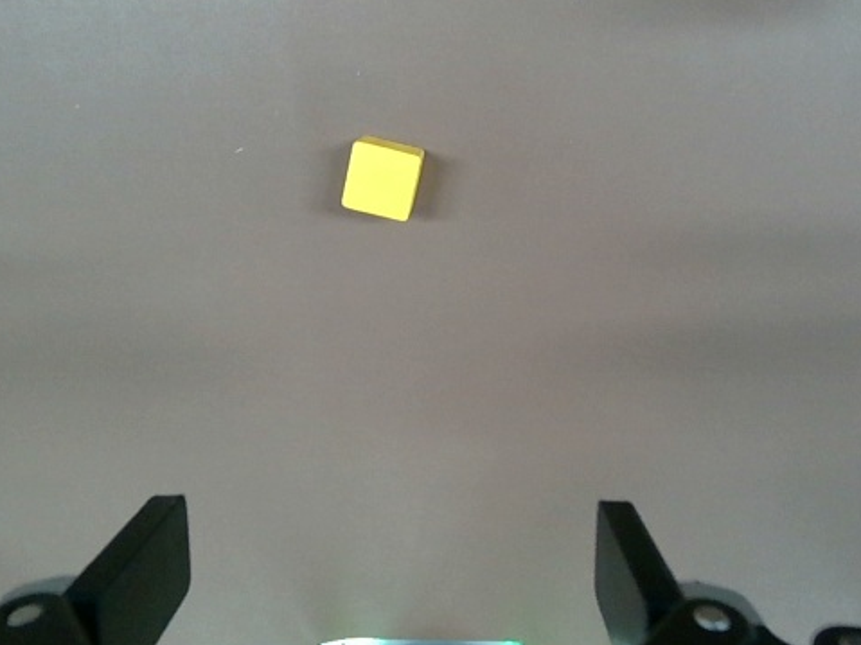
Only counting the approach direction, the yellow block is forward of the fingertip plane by 36 cm.
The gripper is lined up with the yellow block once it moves 3 cm left and 8 cm up.
